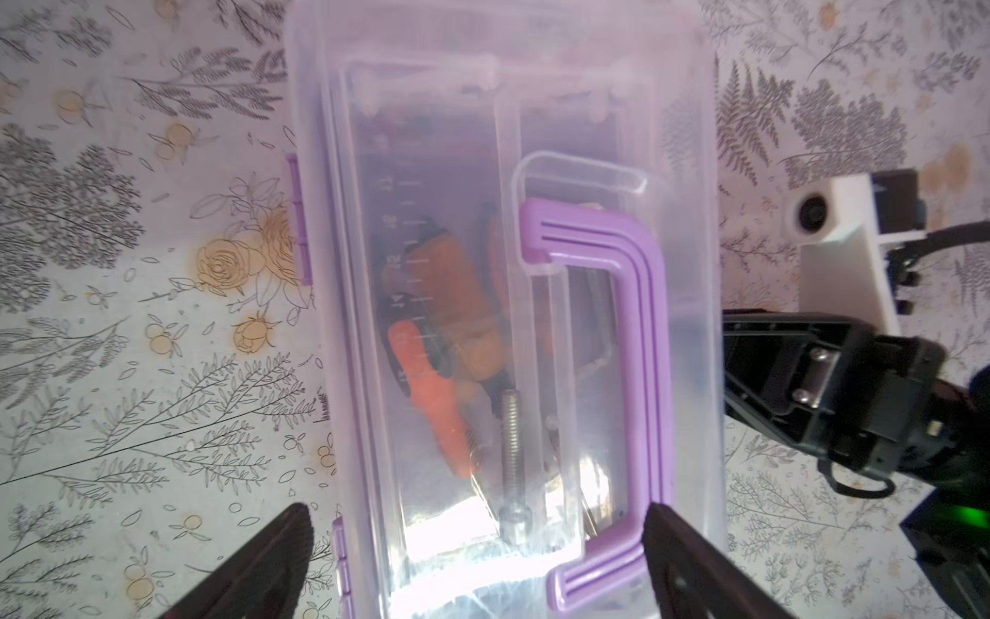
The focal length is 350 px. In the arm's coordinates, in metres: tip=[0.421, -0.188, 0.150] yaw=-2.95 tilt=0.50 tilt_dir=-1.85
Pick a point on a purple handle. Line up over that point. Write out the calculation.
Purple handle: pixel (568, 235)
Where the gripper would land: (426, 401)
Error right in the picture ≈ 0.036 m
Error up in the picture ≈ 0.079 m
Picture right, in the arm's axes = (cos(yaw), sin(yaw)) = (cos(-2.95), sin(-2.95)) = (-0.982, -0.190)
Picture up, in the arm's axes = (-sin(yaw), cos(yaw)) = (0.190, -0.982)
Move = error right × picture right + error up × picture up = 0.036 × (-0.982, -0.190) + 0.079 × (0.190, -0.982) = (-0.020, -0.084) m
Goal = tip + move = (0.421, -0.188) + (-0.020, -0.084) = (0.401, -0.272) m
Distance to move = √((-0.020)² + (-0.084)²) = 0.086 m
Lined up before the move (within 0.02 m)? 0.086 ≥ 0.02, so no
